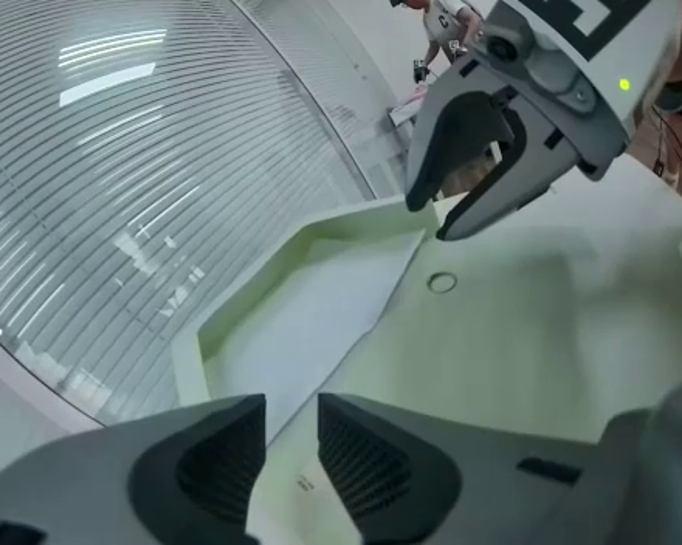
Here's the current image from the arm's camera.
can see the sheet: True.
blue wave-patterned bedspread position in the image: Not in frame.
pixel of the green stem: Not in frame.
